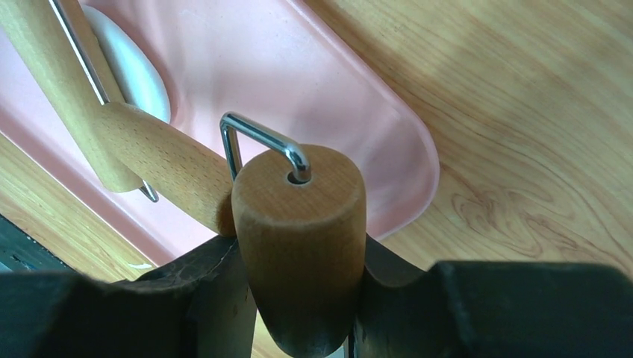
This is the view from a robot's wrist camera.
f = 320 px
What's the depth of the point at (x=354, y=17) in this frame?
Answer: It's roughly 0.120 meters from the lens.
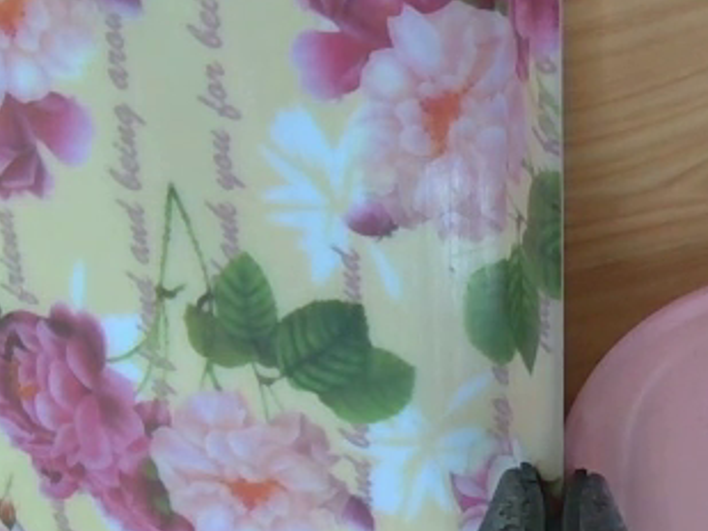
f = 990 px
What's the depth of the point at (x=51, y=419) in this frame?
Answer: It's roughly 0.177 meters from the lens.
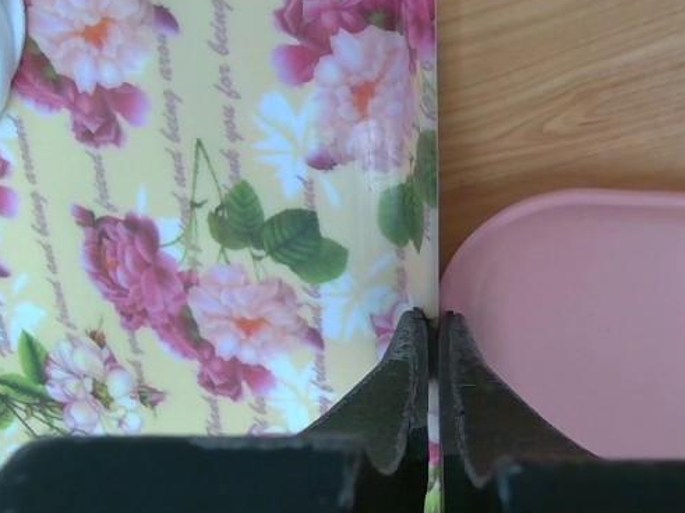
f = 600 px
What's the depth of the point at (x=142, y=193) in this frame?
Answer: It's roughly 0.166 meters from the lens.
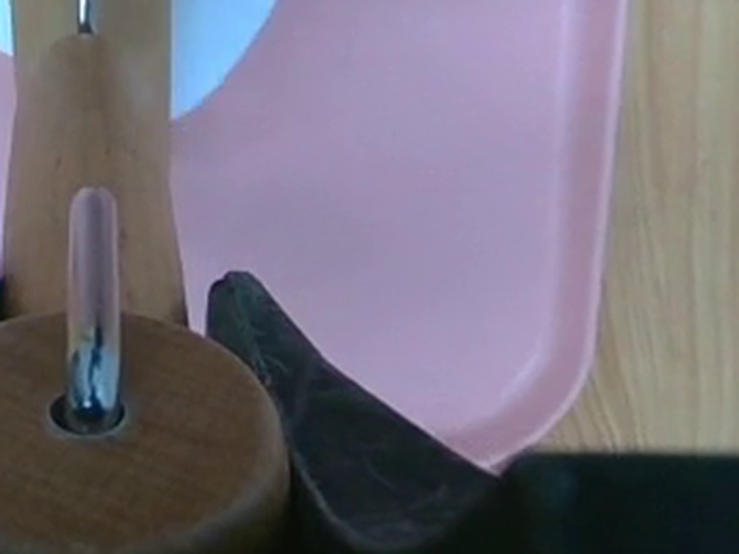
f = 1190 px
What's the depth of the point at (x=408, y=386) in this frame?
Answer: It's roughly 0.325 meters from the lens.
